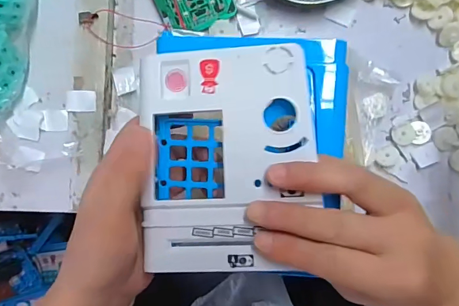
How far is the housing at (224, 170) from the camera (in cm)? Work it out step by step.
Edges: (230, 48), (230, 272)
Actual span ≈ 14.2 cm
Apparent span = 272 − 48 = 224 px
Focal length ≈ 370 px
Depth = focal length × actual span / apparent span = 370 × 14.2 / 224 = 23.5 cm
